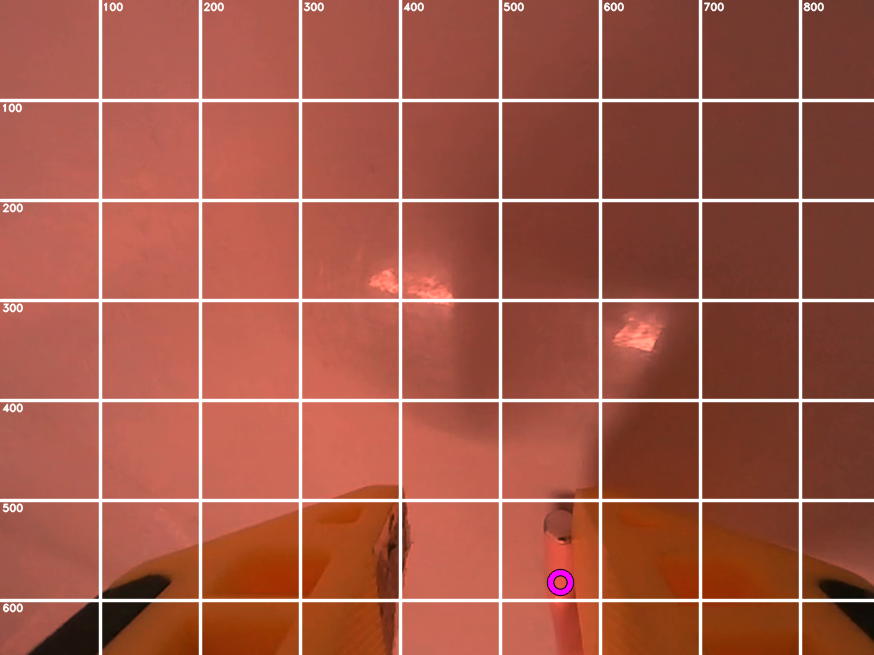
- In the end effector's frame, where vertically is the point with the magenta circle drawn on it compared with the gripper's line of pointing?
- 16 mm down
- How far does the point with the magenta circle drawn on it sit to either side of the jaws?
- 12 mm right
